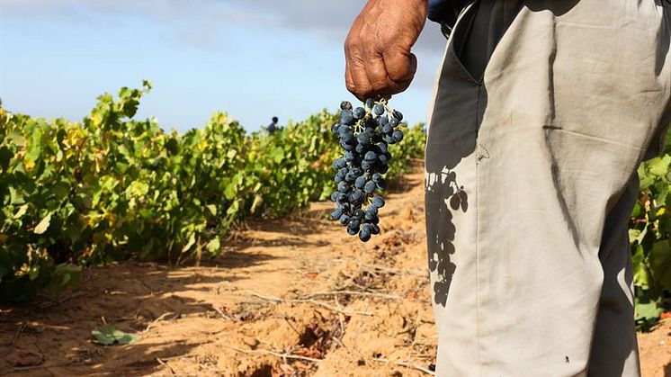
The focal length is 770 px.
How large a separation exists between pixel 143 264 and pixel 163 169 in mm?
940

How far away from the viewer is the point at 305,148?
35.4 feet

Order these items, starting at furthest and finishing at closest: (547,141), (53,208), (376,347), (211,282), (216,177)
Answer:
1. (216,177)
2. (211,282)
3. (53,208)
4. (376,347)
5. (547,141)

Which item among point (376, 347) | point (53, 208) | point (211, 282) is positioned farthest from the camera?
point (211, 282)

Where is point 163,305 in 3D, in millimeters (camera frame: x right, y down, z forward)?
(-1014, 689, 4508)

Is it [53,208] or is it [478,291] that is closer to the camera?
[478,291]

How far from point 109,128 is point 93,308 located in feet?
5.23

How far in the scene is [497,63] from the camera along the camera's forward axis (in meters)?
1.50

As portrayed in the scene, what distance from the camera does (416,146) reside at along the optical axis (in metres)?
21.4

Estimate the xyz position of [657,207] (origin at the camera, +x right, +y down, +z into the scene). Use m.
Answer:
(1.48, 0.09, 3.53)

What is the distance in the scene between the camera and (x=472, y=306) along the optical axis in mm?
1547

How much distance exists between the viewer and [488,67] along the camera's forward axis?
151cm

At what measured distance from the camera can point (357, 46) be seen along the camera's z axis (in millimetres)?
1519

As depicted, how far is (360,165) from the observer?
1.59 metres

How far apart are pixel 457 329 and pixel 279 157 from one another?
7.07m

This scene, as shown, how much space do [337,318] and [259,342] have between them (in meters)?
0.59

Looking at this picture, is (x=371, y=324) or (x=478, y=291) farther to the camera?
(x=371, y=324)

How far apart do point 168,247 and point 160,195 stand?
0.45 meters

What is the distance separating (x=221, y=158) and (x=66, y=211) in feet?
9.01

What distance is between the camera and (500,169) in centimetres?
151

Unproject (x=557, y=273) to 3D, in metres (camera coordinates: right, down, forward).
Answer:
(0.43, 0.16, 1.47)

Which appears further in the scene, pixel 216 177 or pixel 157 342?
pixel 216 177

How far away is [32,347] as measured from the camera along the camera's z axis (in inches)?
141
